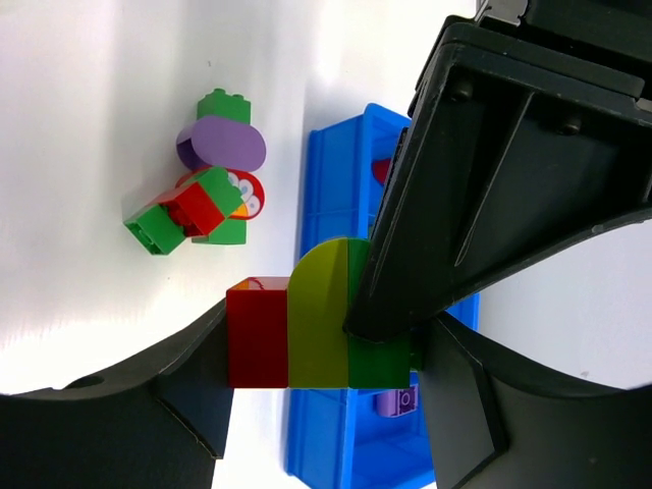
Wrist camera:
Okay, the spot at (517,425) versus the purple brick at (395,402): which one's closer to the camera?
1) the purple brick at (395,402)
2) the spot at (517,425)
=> 2)
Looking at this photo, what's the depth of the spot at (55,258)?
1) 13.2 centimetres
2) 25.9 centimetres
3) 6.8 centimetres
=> 2)
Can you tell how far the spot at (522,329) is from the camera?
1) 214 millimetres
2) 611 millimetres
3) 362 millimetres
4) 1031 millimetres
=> 2)
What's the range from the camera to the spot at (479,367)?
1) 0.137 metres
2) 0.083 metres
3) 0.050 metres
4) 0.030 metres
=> 2)
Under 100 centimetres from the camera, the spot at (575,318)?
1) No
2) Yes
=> 2)
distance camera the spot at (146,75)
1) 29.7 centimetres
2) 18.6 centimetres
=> 1)
